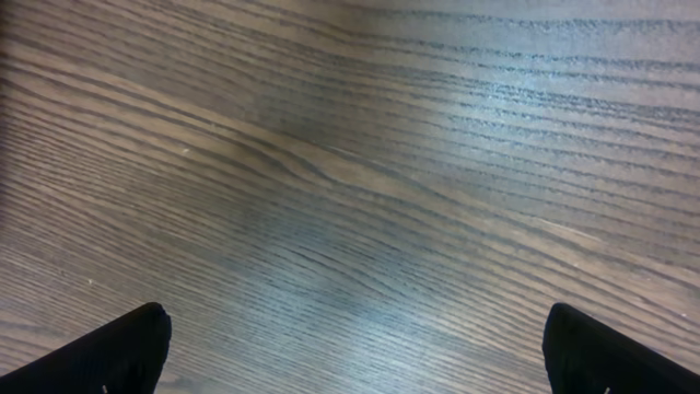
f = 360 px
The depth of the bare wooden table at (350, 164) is 16.9 cm.
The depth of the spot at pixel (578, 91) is 14.8 cm.
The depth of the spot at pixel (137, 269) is 20.0 cm.
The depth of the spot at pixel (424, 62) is 15.3 cm.
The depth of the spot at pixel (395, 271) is 18.0 cm.
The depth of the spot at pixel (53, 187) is 19.2 cm.
